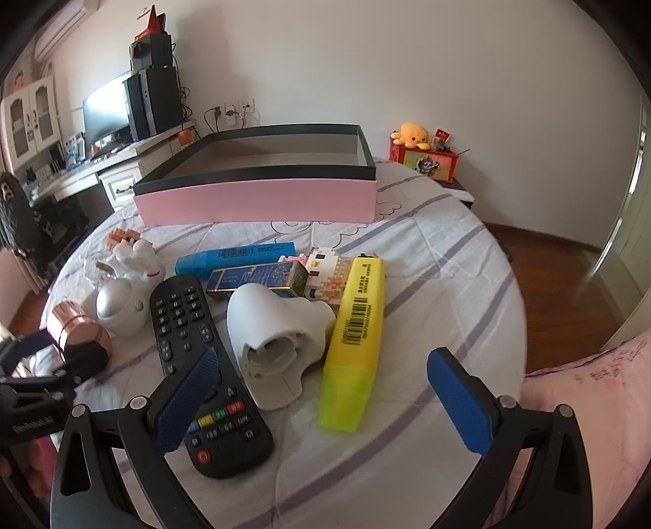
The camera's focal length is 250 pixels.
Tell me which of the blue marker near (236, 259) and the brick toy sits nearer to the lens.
Should be the brick toy.
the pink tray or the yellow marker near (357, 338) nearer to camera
The yellow marker is closest.
